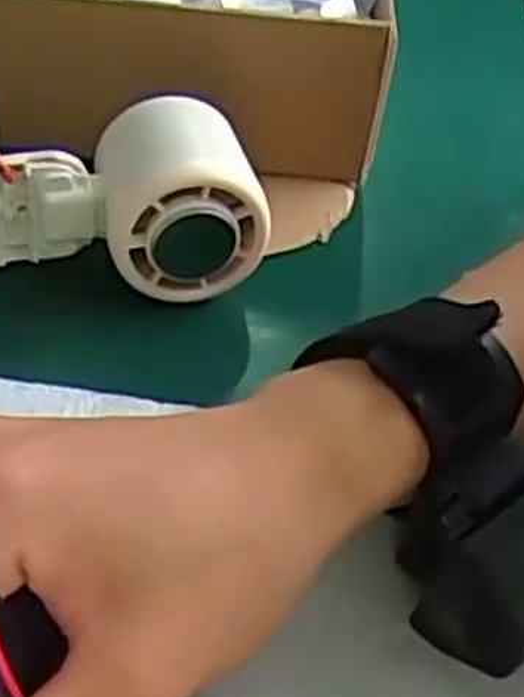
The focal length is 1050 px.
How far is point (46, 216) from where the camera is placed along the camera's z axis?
362 mm

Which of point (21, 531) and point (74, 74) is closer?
point (21, 531)

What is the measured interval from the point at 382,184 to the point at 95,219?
0.452 ft

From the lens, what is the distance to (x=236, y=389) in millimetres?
389

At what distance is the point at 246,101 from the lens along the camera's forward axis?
1.352 ft

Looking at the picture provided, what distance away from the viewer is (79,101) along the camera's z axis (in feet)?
1.359

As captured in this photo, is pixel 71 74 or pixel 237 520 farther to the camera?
pixel 71 74

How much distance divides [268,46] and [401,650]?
226 mm

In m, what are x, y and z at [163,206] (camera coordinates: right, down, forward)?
(-0.033, -0.047, 0.348)

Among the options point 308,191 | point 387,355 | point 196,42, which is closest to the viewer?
point 387,355

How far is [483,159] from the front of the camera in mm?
473

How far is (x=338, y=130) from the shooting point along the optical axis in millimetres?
424

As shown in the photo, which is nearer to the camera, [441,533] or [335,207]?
[441,533]

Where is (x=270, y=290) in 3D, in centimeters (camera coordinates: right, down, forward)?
(0.3, -2.2, 39.8)

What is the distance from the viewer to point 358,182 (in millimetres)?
442

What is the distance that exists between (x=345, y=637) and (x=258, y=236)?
146 mm

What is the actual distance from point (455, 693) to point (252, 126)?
236 mm

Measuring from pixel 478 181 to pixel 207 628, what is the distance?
0.990 ft

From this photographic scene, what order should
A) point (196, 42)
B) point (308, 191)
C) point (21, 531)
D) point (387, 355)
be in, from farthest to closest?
point (308, 191) > point (196, 42) > point (387, 355) > point (21, 531)

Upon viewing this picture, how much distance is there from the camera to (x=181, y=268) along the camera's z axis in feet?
1.198

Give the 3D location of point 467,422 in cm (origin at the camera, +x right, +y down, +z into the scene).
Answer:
(5.1, 1.8, 26.3)

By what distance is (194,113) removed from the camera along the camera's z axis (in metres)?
0.378

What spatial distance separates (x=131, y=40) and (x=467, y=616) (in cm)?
24.6
